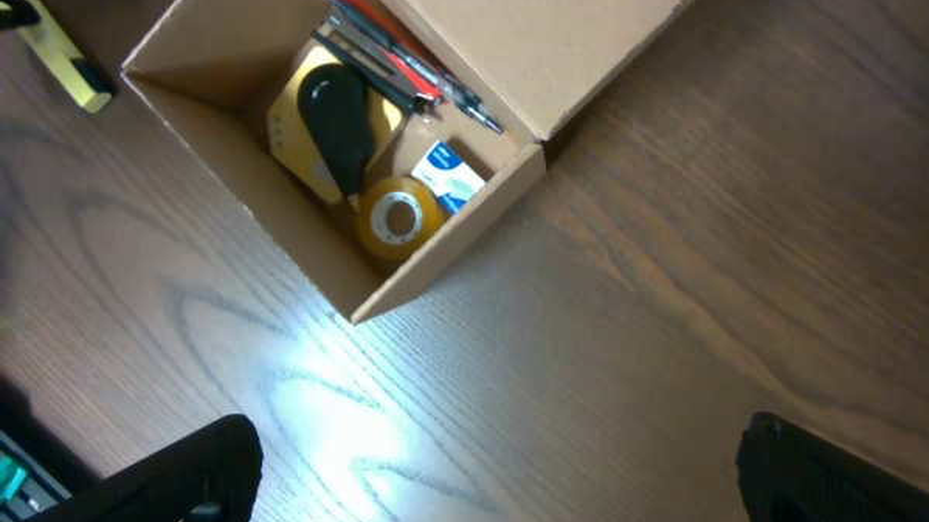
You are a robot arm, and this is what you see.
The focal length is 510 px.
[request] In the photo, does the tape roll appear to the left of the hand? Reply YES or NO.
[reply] YES
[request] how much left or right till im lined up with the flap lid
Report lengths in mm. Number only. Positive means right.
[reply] 24
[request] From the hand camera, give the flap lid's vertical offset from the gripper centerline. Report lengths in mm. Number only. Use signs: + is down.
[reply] -70
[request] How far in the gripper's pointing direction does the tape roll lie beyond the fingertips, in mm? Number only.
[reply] 249
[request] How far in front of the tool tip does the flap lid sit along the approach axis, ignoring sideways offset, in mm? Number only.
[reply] 184
